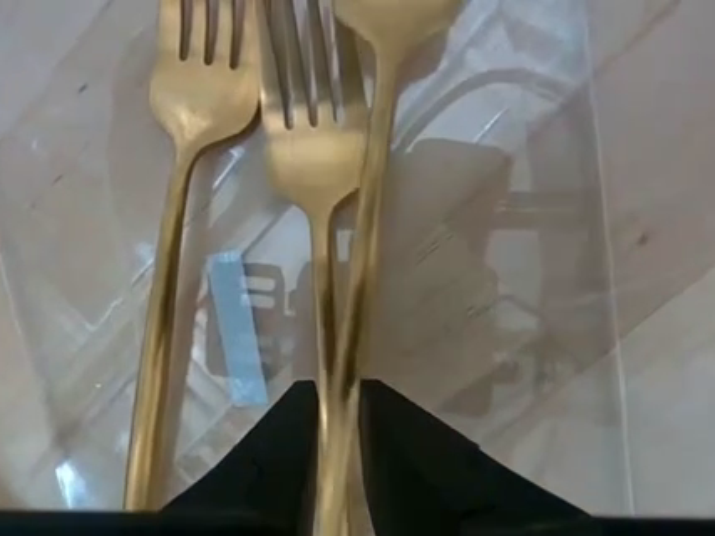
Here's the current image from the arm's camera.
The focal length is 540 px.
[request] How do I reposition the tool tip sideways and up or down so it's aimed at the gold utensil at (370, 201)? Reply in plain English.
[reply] Just 0.007m right and 0.038m up.
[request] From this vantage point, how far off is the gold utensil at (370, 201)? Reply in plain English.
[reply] I'd say 0.111m.
